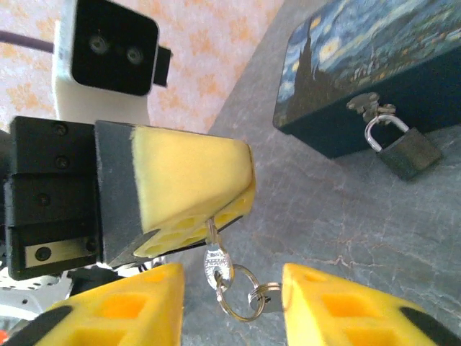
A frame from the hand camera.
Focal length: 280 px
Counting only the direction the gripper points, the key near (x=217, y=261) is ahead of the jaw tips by 0.6 cm.
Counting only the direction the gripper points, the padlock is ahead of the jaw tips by 11.9 cm.
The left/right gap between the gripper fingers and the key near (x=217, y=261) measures 0.6 cm left.
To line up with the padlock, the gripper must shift right.
